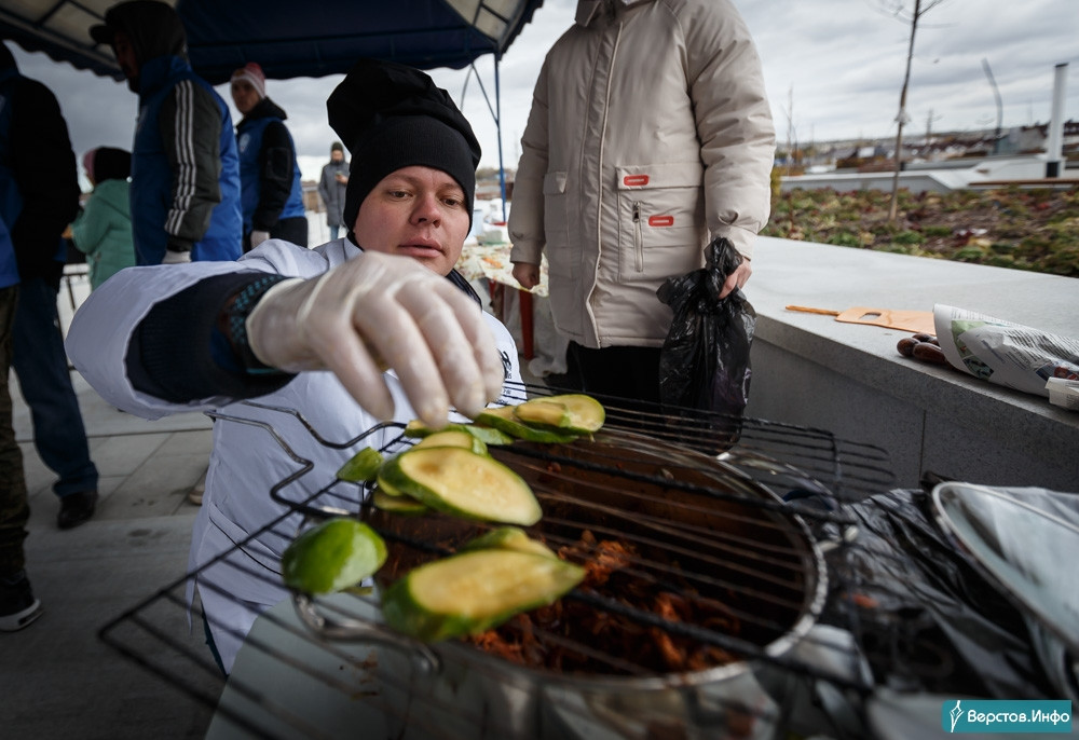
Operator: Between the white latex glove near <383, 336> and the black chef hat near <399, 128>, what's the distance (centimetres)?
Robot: ~57 centimetres.
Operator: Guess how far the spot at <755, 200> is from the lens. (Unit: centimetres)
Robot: ~126 centimetres.
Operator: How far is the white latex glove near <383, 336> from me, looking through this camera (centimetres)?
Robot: ~51 centimetres.
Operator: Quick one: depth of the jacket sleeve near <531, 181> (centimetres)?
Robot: ~158 centimetres.
